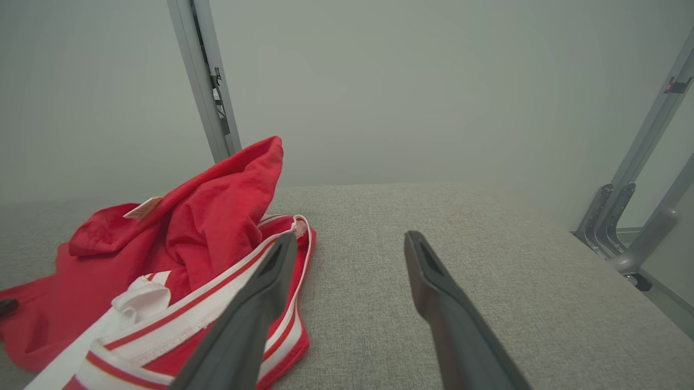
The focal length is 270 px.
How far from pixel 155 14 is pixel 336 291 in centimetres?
61.2

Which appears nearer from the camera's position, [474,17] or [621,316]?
[621,316]

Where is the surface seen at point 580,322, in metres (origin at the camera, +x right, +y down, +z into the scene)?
(0.175, 0.080, 0.193)

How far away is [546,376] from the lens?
16.2cm

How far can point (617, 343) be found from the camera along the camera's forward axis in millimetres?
179

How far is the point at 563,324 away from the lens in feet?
0.631

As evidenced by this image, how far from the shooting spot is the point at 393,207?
0.335 metres

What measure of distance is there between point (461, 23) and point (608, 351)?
56.9cm

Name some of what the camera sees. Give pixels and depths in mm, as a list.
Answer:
- metal post (203, 76): 544 mm
- garment (205, 232): 200 mm

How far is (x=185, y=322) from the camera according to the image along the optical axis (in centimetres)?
14.5

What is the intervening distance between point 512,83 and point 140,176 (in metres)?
0.883

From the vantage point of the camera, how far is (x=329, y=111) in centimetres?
58.9

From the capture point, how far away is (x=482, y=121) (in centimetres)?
60.4

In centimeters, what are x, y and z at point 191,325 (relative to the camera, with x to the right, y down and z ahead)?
(-8.6, 6.0, 14.6)

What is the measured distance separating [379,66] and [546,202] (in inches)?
22.81

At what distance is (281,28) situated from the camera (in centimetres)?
50.4

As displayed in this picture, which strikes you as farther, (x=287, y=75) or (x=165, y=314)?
(x=287, y=75)

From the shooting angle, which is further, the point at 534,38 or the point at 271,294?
the point at 534,38
